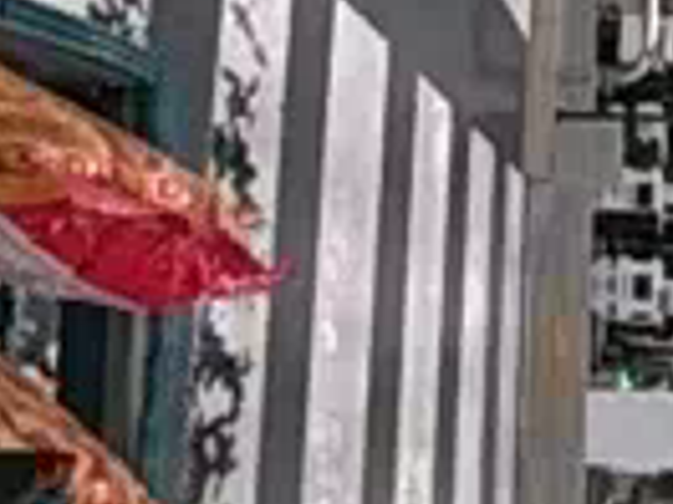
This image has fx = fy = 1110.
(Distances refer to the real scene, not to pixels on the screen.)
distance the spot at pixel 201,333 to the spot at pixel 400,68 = 1.72 m
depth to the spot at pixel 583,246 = 7.71 m
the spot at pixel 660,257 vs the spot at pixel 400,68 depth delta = 5.20 m
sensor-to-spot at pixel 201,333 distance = 2.54 m
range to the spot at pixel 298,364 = 3.11 m
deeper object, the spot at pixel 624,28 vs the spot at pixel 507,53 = The spot at pixel 624,28
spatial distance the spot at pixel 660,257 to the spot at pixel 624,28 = 1.96 m
